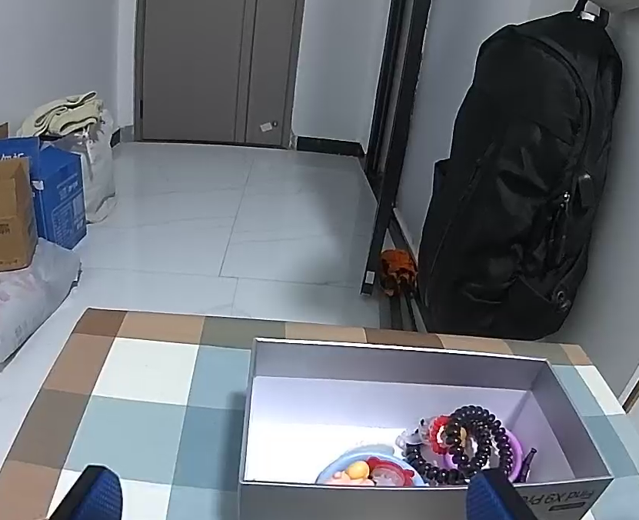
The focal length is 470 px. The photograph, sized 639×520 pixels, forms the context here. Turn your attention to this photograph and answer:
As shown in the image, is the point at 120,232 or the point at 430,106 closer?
the point at 430,106

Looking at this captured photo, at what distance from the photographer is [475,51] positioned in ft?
3.208

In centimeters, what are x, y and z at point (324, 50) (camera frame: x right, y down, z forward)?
(4.0, -109.1, 228.3)

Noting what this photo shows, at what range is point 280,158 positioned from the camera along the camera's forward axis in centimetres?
237.4

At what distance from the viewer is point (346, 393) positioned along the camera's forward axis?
10.42 inches

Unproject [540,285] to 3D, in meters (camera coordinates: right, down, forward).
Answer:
(0.261, 0.021, 0.517)

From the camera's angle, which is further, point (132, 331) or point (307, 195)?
point (307, 195)

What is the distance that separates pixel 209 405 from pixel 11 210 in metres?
0.868

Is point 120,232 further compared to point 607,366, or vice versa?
point 120,232

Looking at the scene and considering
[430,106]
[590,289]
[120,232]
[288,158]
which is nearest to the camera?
[590,289]

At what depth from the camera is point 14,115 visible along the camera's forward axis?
1.272 metres

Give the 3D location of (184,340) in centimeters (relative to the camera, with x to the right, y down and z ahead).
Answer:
(-9.9, 5.7, 33.3)

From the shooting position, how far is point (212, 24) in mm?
2178

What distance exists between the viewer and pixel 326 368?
0.257m

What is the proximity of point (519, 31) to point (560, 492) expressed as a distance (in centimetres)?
52.0

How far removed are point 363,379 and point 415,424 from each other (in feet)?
0.168

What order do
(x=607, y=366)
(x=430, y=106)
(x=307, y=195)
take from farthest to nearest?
(x=307, y=195)
(x=430, y=106)
(x=607, y=366)

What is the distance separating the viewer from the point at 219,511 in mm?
210

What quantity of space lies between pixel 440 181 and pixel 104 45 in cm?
198.0

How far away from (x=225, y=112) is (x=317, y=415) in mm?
2370

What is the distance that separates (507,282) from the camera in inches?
21.12

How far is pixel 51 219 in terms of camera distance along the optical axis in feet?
3.693

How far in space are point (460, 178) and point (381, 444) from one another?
0.445 meters
